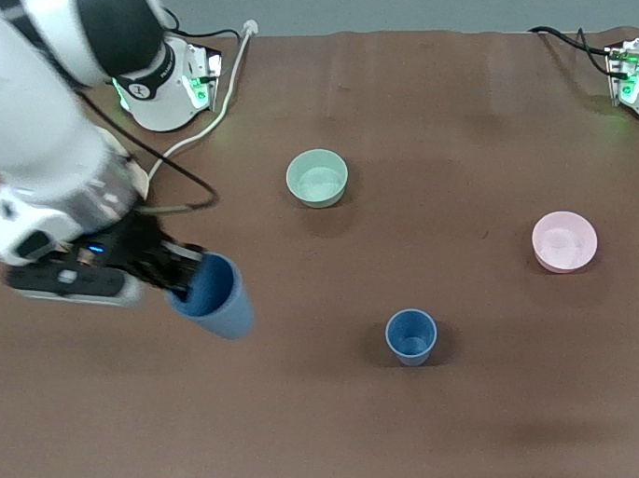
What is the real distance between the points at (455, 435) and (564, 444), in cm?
18.7
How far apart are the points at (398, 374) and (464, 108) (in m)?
0.59
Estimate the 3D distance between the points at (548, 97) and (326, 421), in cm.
82.4
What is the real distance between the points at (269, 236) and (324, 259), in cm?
12.5
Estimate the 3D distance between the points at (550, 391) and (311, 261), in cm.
51.0
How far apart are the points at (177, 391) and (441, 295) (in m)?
0.51
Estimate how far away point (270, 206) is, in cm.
123.3
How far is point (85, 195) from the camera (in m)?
0.50
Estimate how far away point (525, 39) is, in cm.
136.9
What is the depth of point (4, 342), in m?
1.14
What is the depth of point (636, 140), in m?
1.27
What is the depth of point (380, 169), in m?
1.25
